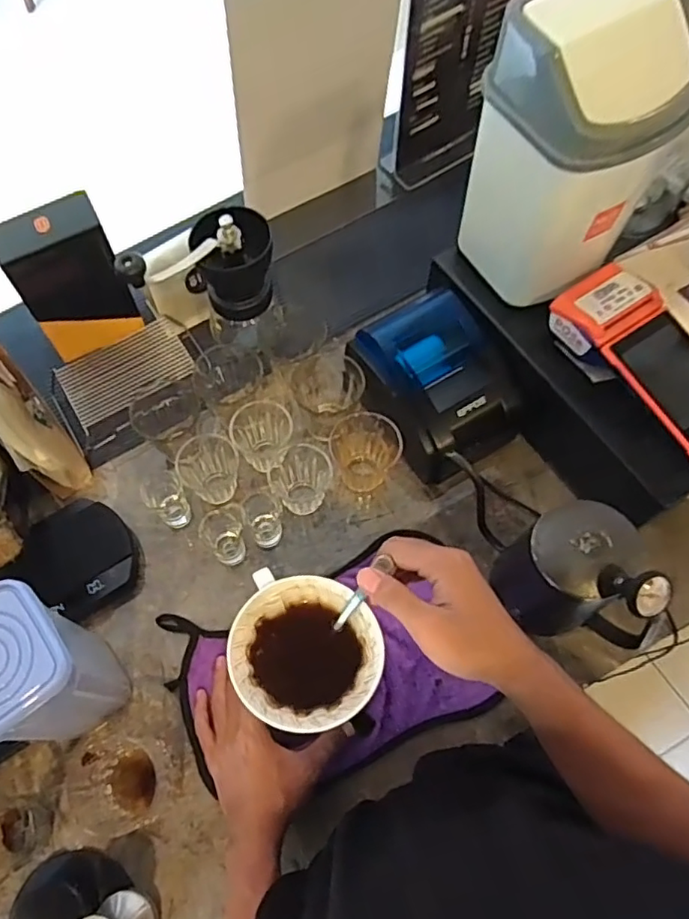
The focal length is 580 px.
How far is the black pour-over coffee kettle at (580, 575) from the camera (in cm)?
53.5
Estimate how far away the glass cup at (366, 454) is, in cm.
65.2
